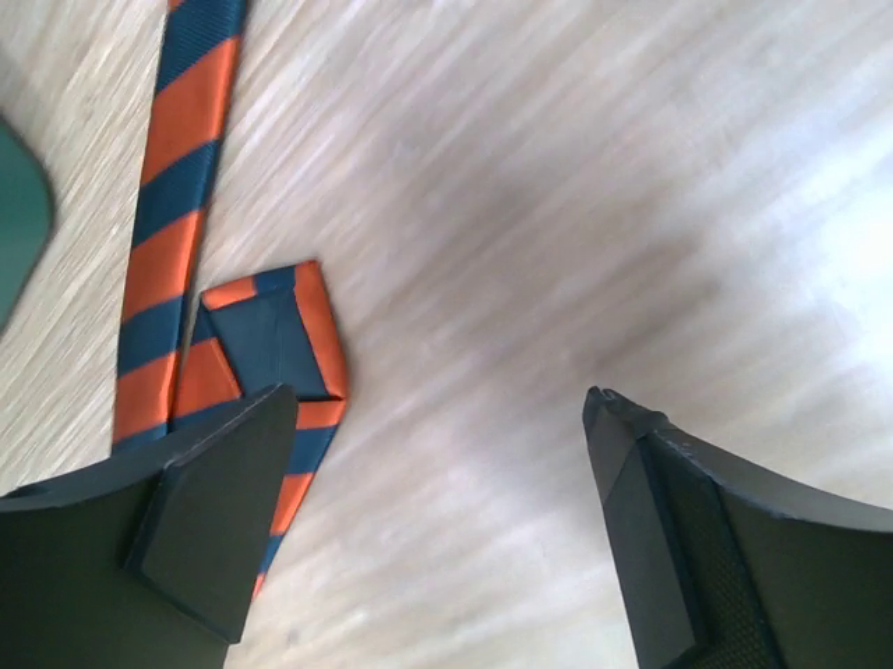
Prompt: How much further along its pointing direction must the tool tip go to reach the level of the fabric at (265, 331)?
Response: 3.9 centimeters.

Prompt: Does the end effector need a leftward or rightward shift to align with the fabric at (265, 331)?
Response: Left.

